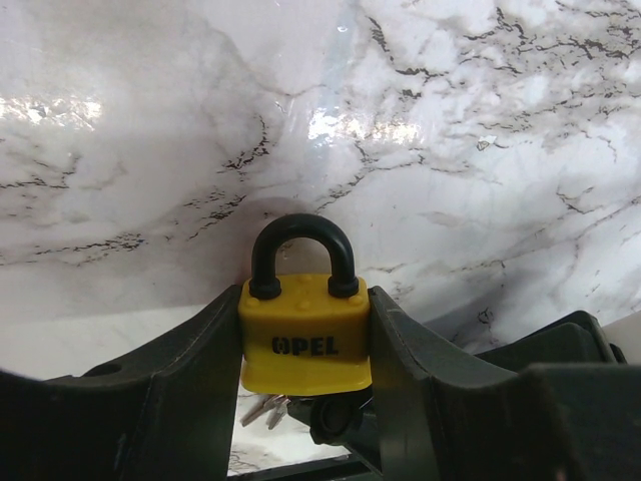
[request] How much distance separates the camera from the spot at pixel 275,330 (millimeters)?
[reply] The camera is 126 millimeters from the spot at pixel 275,330.
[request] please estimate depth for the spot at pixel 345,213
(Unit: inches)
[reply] It's 5.6 inches away.
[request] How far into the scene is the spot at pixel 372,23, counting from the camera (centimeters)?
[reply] 10.8 centimeters or so.
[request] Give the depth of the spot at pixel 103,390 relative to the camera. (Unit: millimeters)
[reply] Somewhere near 50 millimeters.
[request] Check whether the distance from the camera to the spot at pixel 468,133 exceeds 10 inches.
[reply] No
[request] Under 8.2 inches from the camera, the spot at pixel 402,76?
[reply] Yes
